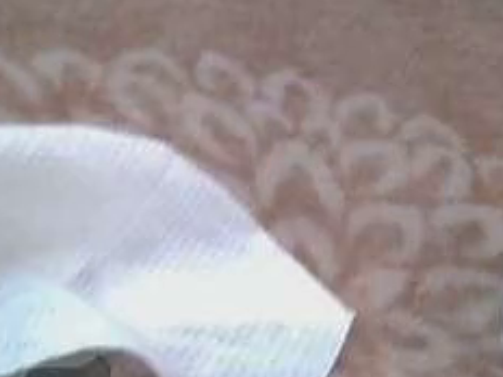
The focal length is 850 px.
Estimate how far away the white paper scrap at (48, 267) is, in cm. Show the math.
True span ≈ 8.7 cm
Edge pixels: (26, 366), (82, 125)
Span in pixels = √((82 − 26)² + (366 − 125)²) = 247 px
Depth = focal length × true span / span in pixels = 850 × 8.7 / 247 = 29.9 cm
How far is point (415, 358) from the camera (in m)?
0.324
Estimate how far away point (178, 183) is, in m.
0.330
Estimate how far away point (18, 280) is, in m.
0.291
